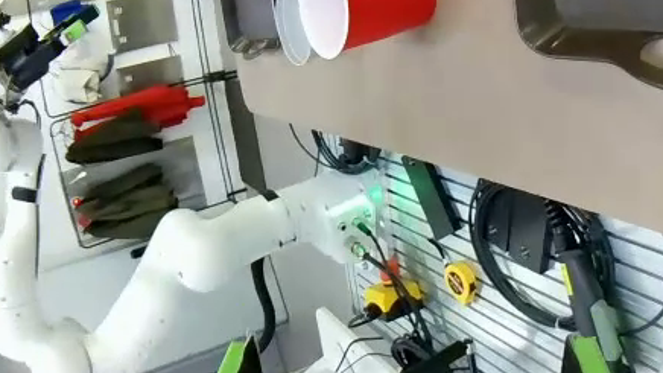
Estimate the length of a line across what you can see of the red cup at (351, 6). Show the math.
Actual size ≈ 13.0 cm
Opposite edges: (300, 6), (435, 6)
Size in the image = 435 - 300 = 135 px
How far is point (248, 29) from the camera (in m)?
0.945
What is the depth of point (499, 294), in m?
0.803
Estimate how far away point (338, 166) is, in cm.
102.0
